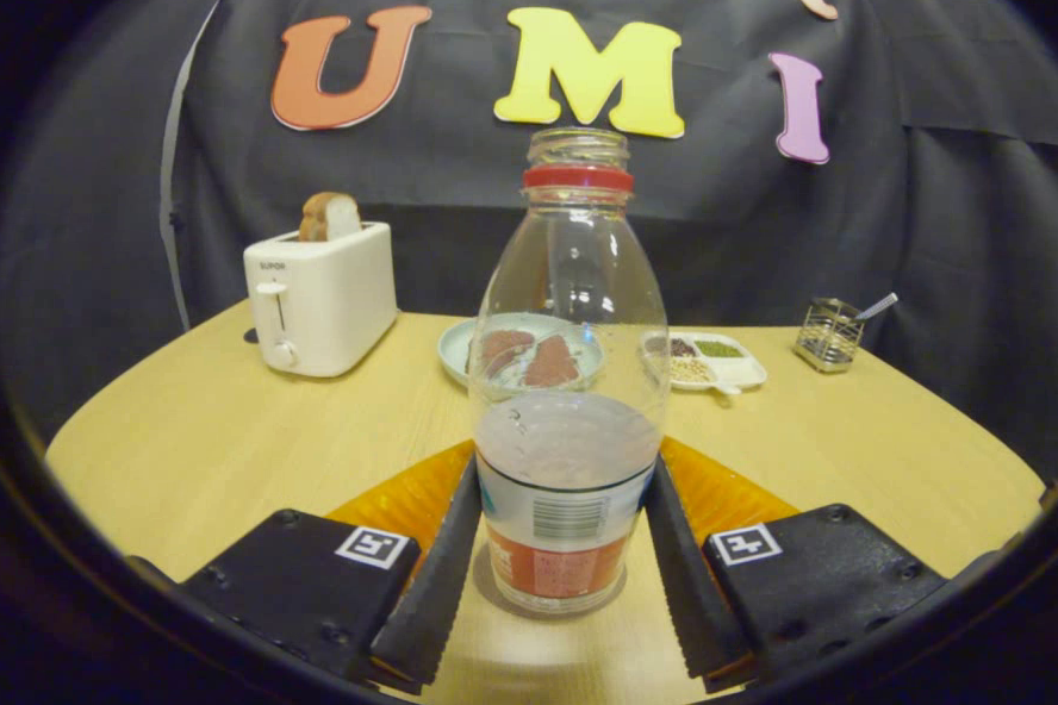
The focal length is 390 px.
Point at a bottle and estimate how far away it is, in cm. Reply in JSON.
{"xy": [573, 341], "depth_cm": 9.6}
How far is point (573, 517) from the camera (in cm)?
9.8
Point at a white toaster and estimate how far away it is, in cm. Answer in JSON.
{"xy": [318, 281], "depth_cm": 33.8}
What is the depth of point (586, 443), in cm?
9.6
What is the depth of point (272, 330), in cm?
33.5
